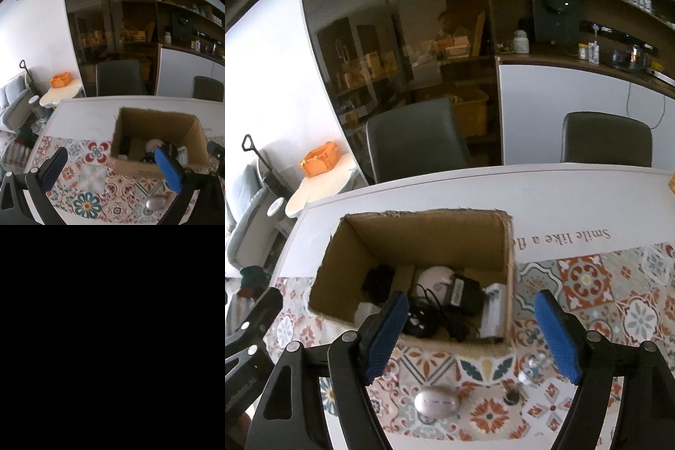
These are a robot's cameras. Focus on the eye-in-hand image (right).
How far into the scene is the white battery charger at (494, 313), counting from the camera? Measure in centimetres. A rough figure will do. Tell me briefly.
I'd estimate 26 centimeters.

How far into the scene is the open cardboard box at (434, 239), counting from the camera? Measure in centimetres. A rough figure will do. Tell me briefly.
I'd estimate 30 centimeters.

How far into the scene is the surface at (461, 180), counting from the camera? Measure in centimetres. A rough figure will do. Tell me briefly.
I'd estimate 54 centimeters.

